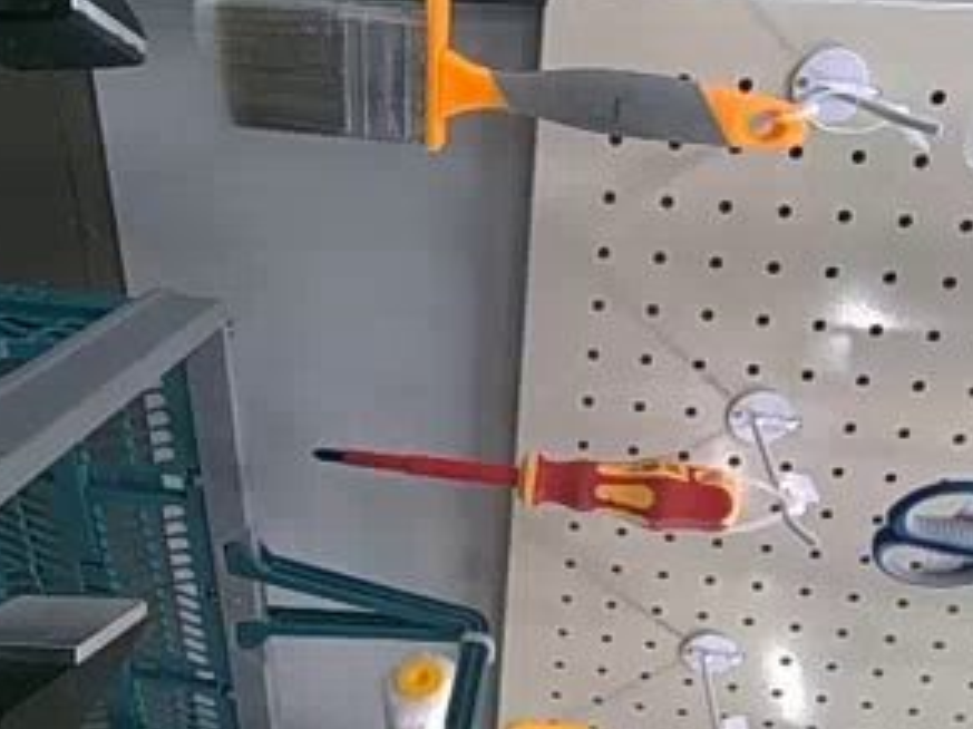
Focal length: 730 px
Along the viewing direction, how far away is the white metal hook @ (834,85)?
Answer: Around 0.330 m.
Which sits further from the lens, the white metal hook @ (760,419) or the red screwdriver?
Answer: The white metal hook.
